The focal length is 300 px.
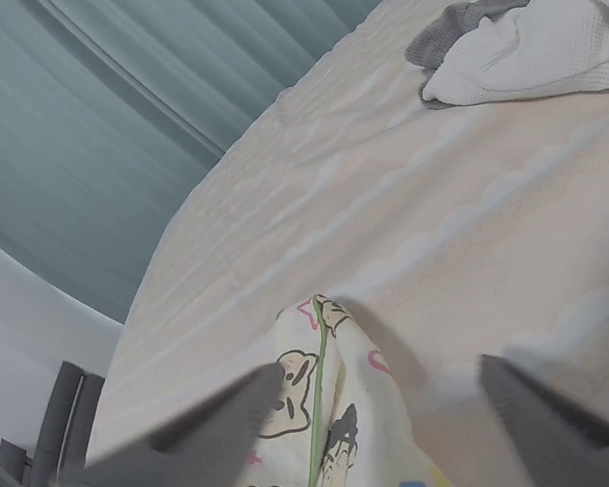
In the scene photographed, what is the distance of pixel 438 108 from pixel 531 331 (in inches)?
7.08

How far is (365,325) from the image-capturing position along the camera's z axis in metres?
0.153

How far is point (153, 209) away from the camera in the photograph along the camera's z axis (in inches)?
60.84

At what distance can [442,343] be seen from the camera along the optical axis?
0.113m

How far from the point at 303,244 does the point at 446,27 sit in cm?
21.9

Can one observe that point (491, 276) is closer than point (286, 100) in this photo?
Yes

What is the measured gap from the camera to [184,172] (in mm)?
1402

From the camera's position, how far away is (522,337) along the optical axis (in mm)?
88

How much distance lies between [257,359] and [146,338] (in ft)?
1.444

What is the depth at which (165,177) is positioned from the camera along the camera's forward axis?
1423mm

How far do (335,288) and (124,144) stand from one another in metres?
1.507

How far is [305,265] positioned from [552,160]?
7.29 inches

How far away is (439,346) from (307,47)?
1236 mm

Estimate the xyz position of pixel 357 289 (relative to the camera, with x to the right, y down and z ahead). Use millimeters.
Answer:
(30, 27, 173)

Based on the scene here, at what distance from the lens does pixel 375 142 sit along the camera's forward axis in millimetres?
250

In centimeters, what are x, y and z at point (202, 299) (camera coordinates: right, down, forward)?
(-13.5, 7.5, 39.7)

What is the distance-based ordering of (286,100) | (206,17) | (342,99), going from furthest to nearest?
(206,17) > (286,100) > (342,99)

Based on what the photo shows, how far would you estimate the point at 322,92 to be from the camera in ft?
1.721

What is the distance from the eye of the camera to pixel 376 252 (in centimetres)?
17.8

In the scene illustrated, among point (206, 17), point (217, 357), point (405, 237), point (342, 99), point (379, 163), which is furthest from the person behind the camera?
point (206, 17)

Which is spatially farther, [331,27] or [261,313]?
[331,27]

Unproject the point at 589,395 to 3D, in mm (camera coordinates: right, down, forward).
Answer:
(84, 51, 60)

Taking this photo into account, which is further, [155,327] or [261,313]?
[155,327]
